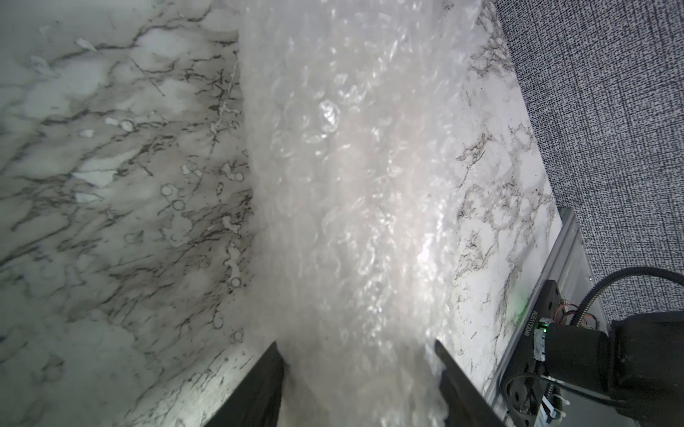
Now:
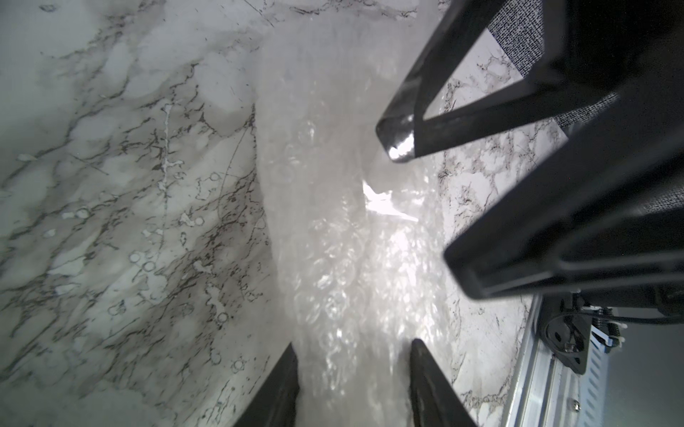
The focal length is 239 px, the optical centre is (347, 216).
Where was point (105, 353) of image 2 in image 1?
[108, 281]
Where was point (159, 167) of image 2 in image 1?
[216, 108]
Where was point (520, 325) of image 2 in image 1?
[488, 375]
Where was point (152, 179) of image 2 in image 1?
[206, 117]
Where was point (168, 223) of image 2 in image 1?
[209, 168]
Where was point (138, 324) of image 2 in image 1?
[151, 261]
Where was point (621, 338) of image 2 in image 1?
[562, 413]
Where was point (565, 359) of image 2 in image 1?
[516, 419]
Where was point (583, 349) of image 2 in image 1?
[534, 414]
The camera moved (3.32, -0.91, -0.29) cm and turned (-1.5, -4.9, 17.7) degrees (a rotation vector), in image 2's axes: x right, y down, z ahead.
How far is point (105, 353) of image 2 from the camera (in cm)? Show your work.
Same point in image 1: (108, 281)
Lens distortion: small, but non-square pixels can throw off triangulation
Estimated depth: about 10.9 cm
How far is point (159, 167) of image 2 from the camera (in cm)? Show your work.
Same point in image 1: (216, 108)
Lens distortion: small
With the camera's turn undone = (216, 108) rotated by (1.5, 4.9, -17.7) degrees = (214, 146)
Parallax in x = 214 - 159 = 55 px
Pixels from centre = 214 - 347 = -133 px
Depth = (focal length * move right - pixels from centre * move ahead) / parallax = (239 * 3.32 - (-133) * (-0.29)) / 55 = (793.48 - 38.57) / 55 = 754.91 / 55 = 13.7 cm
